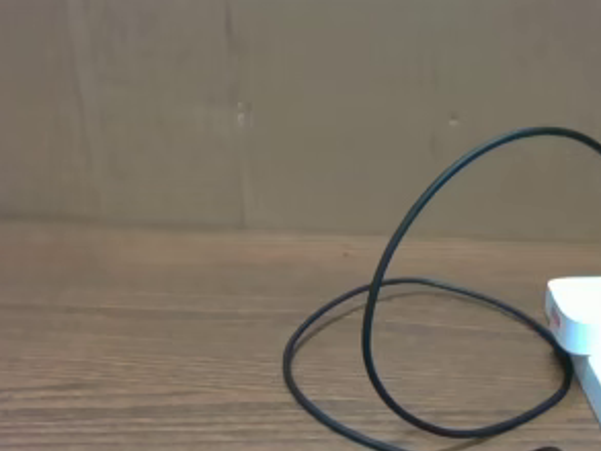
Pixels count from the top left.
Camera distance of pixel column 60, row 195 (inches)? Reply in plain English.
Its depth is about 26.8in.

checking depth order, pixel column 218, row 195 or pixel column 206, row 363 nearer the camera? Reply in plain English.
pixel column 206, row 363

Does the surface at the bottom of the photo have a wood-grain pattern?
Yes, it shows a visible wood-grain pattern.

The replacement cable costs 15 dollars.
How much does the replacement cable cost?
15 dollars

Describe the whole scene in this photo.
A dark cable lies in loose loops on a brown wood-grain surface, with part of it arching upward. A white object with rounded corners is partly visible at the right edge. A plain brownish-tan wall or panel fills the background.

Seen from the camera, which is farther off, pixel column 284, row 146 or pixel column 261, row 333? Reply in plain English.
It's pixel column 284, row 146.

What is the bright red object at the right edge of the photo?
It's mostly white, not bright red.

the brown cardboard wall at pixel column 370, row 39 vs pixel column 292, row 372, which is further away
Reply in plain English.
The brown cardboard wall at pixel column 370, row 39 is the farther one.

